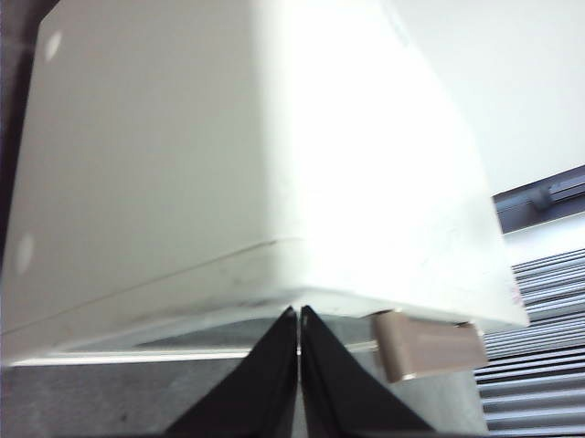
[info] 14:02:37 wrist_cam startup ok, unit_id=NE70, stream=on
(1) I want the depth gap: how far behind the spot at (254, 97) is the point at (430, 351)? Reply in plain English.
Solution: The point at (430, 351) is farther by 2.5 inches.
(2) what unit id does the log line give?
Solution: the unit id is NE70.
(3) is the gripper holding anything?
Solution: it doesn't look like it's holding anything.
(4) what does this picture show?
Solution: it's a close, overexposed view of a big white panel-like object with a brownish block at its lower corner, a ridged grey surface off to the right and a dark gripper at the bottom.
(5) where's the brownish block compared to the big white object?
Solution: it's just under the lower right edge of the white object.
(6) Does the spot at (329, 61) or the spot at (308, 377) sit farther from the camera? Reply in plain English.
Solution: The farther one is the spot at (329, 61).
